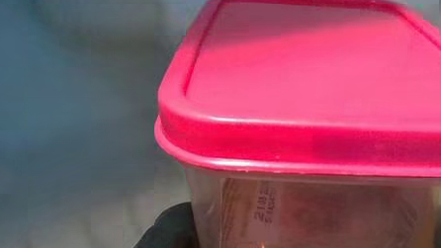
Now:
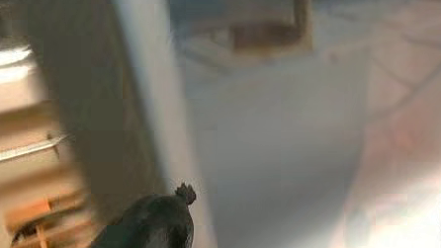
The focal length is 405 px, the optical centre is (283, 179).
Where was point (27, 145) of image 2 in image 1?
out of view
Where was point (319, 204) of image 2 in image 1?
out of view
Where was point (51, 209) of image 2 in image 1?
out of view
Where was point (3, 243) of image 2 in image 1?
out of view
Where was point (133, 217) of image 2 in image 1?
on the gripper
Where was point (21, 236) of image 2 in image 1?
out of view
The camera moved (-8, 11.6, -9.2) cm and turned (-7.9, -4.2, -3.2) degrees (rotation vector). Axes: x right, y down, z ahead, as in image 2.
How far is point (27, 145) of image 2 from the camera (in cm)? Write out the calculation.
Same point in image 1: out of view, so can't triangulate
Depth by eye ≈ 49.2 cm
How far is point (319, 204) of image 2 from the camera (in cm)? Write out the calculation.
Same point in image 1: out of view, so can't triangulate
Depth by eye ≈ 43.9 cm
